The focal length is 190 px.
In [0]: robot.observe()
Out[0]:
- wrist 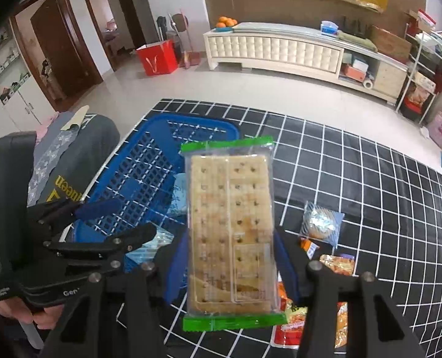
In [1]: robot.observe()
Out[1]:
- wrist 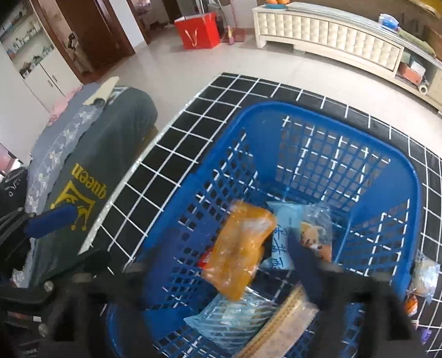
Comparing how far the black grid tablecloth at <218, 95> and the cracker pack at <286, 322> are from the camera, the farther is the black grid tablecloth.
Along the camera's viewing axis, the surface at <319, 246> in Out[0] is 25.8 centimetres out.
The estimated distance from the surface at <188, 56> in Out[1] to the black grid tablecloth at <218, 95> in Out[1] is 152.7 centimetres.
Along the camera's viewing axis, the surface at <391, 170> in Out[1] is 11.6 centimetres out.
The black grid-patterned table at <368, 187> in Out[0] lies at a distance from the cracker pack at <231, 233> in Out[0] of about 35.7 centimetres.
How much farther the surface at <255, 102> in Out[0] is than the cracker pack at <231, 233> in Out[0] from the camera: 109.0 centimetres.
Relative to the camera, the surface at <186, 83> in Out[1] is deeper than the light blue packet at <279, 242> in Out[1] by 105.8 centimetres.
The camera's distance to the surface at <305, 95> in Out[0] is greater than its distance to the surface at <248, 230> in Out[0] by 107.3 centimetres.
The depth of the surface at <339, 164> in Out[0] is 34.4 centimetres.
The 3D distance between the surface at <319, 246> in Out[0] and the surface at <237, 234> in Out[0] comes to 22.3 centimetres.
